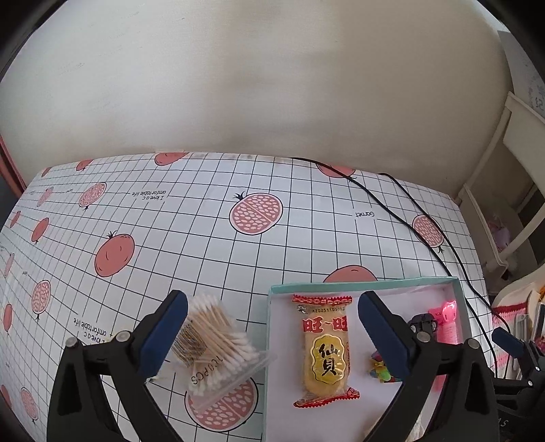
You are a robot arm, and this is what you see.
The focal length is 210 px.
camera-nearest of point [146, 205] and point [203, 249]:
Point [203, 249].
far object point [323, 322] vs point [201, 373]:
Point [323, 322].
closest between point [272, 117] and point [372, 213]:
Point [372, 213].
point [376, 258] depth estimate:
0.225 m.
